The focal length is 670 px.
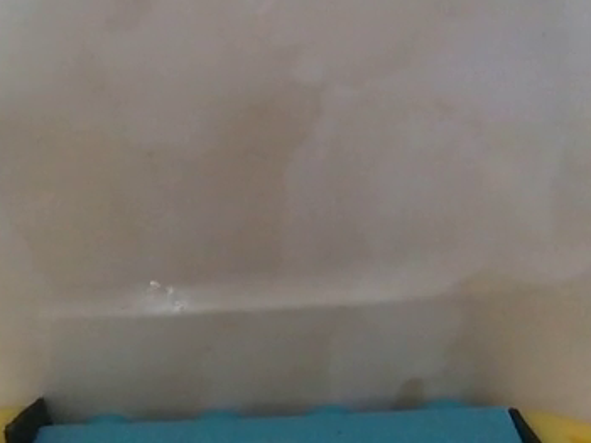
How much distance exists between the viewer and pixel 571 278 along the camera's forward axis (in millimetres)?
88

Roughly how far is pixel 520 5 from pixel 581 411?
6.0 centimetres

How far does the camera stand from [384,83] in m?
0.076

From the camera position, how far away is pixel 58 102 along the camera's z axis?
0.245 feet

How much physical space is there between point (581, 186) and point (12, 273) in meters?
0.072

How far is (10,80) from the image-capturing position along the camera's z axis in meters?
0.073

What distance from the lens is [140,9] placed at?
71 mm

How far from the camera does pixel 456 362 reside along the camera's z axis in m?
0.094

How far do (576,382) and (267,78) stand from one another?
0.062m

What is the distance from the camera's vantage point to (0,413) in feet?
0.290

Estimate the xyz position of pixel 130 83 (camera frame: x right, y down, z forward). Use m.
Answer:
(-0.019, -0.016, 0.074)

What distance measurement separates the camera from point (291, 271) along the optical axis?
86 millimetres

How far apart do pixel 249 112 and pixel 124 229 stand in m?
0.022

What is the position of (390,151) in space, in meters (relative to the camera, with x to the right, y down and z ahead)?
(0.011, -0.008, 0.079)

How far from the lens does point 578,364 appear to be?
0.095m

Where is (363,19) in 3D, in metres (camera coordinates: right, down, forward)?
(0.007, -0.022, 0.072)

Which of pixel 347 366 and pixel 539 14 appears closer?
pixel 539 14

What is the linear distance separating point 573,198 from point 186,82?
4.9cm
